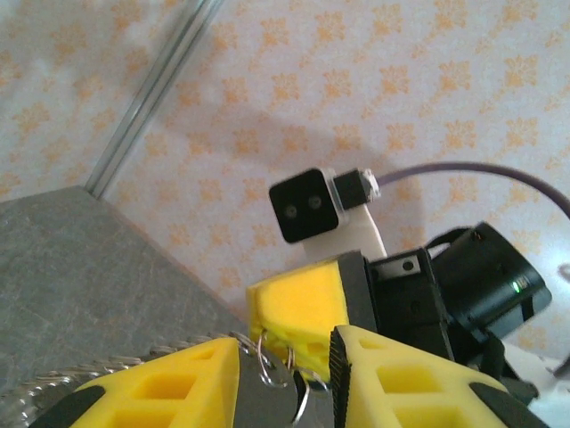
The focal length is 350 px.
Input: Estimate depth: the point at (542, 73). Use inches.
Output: Approx. 21.3 inches.
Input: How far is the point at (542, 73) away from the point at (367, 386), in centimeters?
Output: Approx. 66.8 centimeters.
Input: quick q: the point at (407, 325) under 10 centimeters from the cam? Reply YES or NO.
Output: NO.
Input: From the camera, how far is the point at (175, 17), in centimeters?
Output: Approx. 59.3 centimeters.
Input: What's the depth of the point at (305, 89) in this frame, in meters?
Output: Approx. 0.622 meters.
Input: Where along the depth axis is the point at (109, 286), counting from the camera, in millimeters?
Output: Approx. 562 millimeters.
